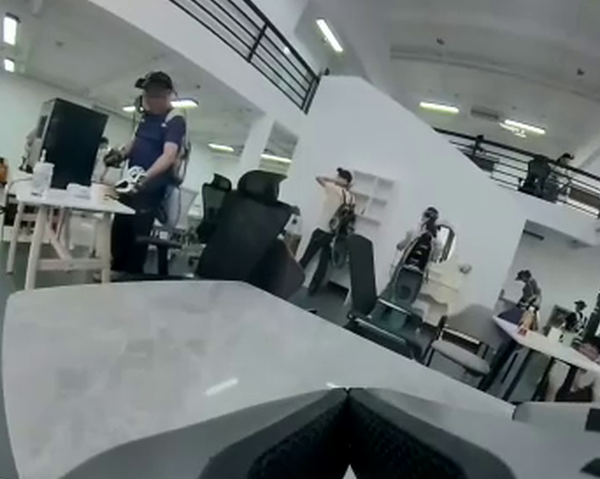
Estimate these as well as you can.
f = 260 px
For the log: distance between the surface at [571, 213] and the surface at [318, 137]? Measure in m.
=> 4.39 metres
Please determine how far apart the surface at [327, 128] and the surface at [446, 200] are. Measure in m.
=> 2.24 metres
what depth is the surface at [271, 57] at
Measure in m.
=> 3.82 metres
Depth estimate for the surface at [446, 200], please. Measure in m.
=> 3.17 metres
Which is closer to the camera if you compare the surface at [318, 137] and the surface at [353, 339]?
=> The surface at [353, 339]
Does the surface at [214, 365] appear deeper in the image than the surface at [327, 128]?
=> No
